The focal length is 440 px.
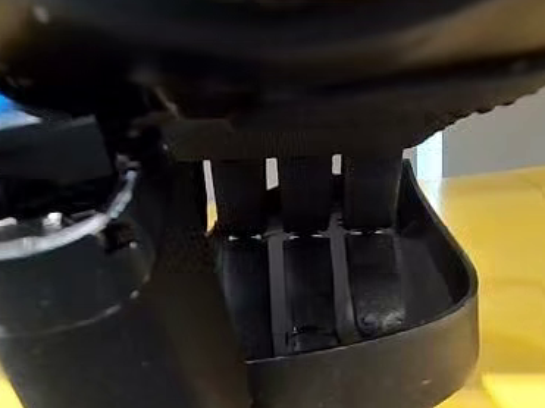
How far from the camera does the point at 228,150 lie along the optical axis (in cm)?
7.1

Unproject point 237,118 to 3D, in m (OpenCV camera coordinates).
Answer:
(-0.005, -0.011, 0.062)

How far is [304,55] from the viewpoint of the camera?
2.05 inches

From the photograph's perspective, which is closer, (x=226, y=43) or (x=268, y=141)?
(x=226, y=43)

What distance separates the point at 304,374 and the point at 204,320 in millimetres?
25

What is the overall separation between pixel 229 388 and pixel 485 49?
0.056 m

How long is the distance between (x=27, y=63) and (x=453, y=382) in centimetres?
9.3

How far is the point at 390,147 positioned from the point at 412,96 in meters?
0.021

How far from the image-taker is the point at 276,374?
74 millimetres

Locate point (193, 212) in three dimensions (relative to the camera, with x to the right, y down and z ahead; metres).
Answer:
(-0.012, 0.001, 0.063)

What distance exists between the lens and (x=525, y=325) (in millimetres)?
199

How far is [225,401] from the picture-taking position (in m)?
0.063

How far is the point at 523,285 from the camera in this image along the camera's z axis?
0.761 feet

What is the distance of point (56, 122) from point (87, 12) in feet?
0.041

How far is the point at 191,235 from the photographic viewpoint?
0.062 meters

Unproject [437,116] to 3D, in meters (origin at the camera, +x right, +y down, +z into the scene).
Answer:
(0.023, -0.012, 0.067)

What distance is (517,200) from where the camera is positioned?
0.352 m

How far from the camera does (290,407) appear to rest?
0.245 feet

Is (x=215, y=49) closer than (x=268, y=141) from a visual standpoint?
Yes
